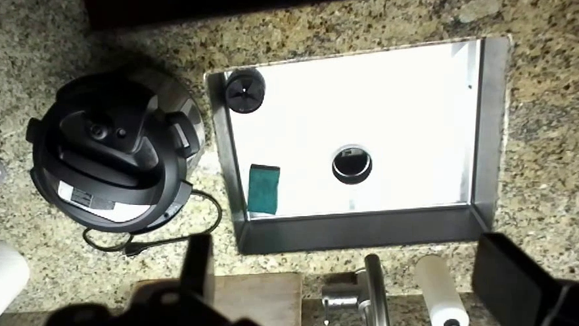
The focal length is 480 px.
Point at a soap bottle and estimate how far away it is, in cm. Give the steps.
Location: (438, 292)
Endpoints: (426, 304), (457, 291)
Apparent size = sqrt((457 - 426)**2 + (304 - 291)**2) = 34 px
Real size ~ 6.5 cm
Depth = focal length * real size / apparent size = 480 * 6.5 / 34 = 91.8 cm
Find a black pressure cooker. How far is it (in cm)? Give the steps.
Location: (116, 153)
Endpoints: (32, 152), (198, 152)
Apparent size = 198 - 32 = 166 px
Real size ~ 24.0 cm
Depth = focal length * real size / apparent size = 480 * 24.0 / 166 = 69.4 cm
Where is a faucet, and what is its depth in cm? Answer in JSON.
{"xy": [375, 305], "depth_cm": 69.1}
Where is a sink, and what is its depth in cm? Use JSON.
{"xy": [357, 228], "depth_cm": 107.9}
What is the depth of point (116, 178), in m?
0.682
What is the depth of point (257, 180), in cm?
111.6
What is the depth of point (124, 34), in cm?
85.5
